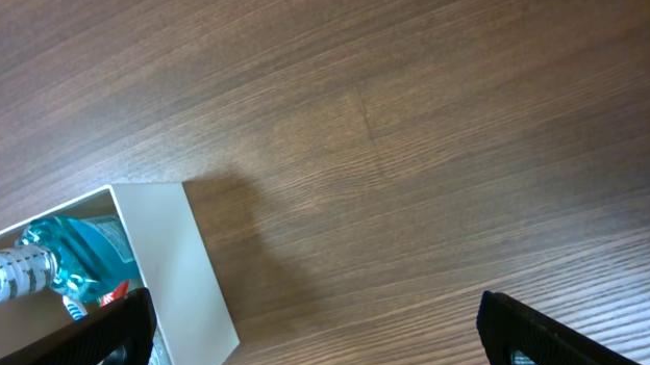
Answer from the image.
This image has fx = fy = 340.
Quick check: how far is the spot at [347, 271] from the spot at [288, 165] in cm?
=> 12.3 centimetres
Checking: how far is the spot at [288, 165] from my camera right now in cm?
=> 34.8 centimetres
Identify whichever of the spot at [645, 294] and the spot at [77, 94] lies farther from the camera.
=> the spot at [77, 94]
